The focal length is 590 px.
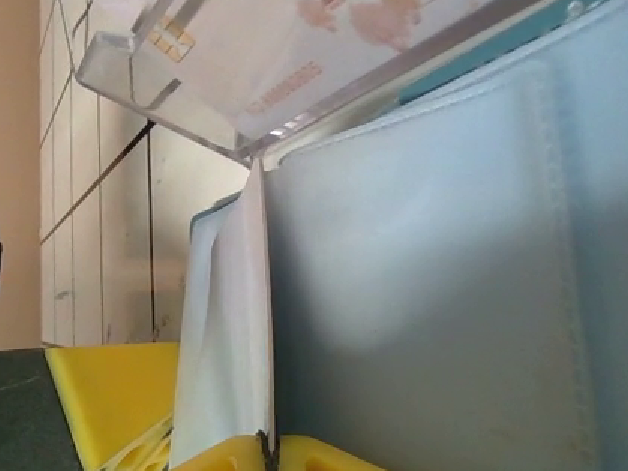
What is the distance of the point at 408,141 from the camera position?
3.49 inches

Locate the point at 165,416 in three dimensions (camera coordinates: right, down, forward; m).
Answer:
(-0.039, 0.048, 0.153)

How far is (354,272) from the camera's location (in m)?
0.096

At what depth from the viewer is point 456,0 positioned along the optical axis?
79 millimetres

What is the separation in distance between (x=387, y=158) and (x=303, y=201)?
0.067 ft

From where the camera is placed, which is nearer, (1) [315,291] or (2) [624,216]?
(2) [624,216]

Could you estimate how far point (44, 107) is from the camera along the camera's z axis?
1.878 feet

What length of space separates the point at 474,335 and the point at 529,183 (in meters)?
0.020

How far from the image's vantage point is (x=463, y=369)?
0.078 metres

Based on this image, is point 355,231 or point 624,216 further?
point 355,231

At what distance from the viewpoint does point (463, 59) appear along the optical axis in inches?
3.44

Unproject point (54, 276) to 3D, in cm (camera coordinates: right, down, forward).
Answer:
(-22.2, 3.5, 48.8)

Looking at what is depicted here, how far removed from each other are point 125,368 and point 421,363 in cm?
9.8

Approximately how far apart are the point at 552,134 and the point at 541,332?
0.075 feet

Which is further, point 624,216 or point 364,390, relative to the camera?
point 364,390

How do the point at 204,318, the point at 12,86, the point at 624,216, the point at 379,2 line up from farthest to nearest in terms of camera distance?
the point at 12,86 → the point at 204,318 → the point at 379,2 → the point at 624,216

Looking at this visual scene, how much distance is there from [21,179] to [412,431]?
67.2 cm

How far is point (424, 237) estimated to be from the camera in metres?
0.085

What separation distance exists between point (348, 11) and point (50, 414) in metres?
0.122

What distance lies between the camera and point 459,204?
0.264 ft

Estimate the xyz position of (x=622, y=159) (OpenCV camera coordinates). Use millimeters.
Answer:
(32, -8, 64)

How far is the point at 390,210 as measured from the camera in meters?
0.090

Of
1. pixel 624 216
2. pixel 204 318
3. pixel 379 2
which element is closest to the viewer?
pixel 624 216
